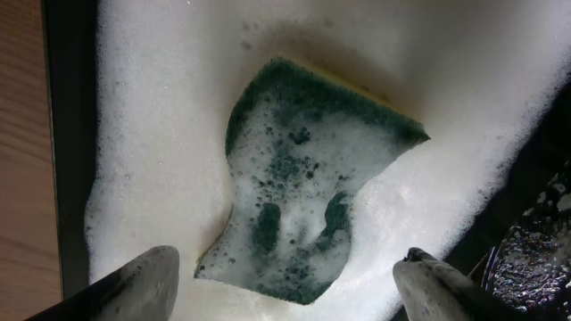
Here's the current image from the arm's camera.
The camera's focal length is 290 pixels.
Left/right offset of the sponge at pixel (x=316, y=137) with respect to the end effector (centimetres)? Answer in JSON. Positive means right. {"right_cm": 1.3}
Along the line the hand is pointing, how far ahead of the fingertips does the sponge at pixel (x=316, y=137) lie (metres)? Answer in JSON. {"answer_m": 0.042}
